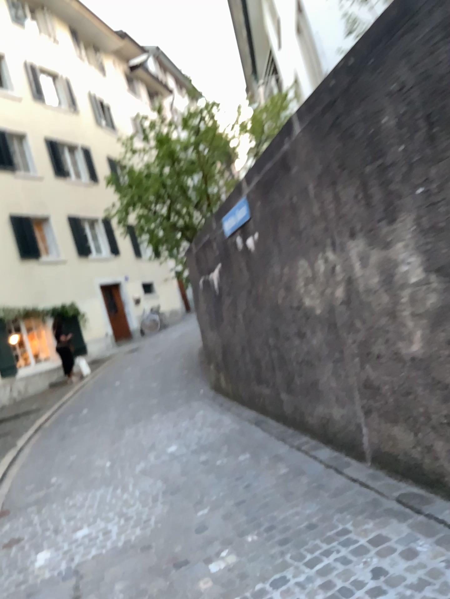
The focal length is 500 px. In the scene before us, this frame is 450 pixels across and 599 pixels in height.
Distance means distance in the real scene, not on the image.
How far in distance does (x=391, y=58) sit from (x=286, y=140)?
4.22ft

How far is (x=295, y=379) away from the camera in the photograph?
431 centimetres

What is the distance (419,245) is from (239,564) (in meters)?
1.90

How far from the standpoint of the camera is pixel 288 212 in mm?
3887

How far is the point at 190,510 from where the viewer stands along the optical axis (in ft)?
11.5

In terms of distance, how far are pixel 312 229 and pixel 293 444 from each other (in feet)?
5.97

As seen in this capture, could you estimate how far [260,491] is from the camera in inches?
137

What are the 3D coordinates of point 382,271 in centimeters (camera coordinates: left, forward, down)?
(-91, 288, -12)

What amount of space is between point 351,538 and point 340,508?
351 millimetres

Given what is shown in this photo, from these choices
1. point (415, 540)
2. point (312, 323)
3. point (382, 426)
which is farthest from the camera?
point (312, 323)

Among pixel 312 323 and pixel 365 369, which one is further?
pixel 312 323

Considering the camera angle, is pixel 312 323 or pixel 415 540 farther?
pixel 312 323

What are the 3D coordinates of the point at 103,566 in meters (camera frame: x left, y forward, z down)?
(0.75, 3.11, 1.69)

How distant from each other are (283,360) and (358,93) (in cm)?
242

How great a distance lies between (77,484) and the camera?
15.6 ft

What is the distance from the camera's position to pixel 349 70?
285 cm

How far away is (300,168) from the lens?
356cm

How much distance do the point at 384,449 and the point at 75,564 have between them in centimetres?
212

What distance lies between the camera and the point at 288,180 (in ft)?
12.4

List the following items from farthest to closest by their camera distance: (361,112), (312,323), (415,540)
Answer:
1. (312,323)
2. (361,112)
3. (415,540)

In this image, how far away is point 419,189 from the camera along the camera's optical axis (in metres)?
2.49

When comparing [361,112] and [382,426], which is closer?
[361,112]

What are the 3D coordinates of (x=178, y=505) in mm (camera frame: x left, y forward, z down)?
(331, 3648, 1542)
